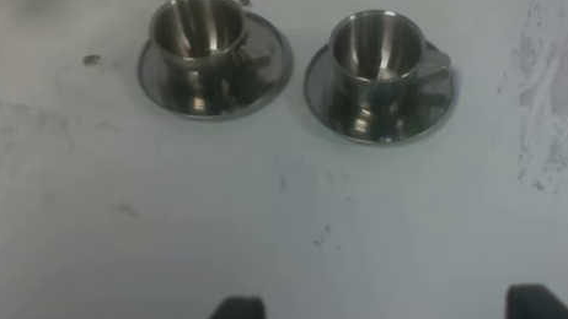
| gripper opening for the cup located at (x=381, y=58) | 0.06 m |
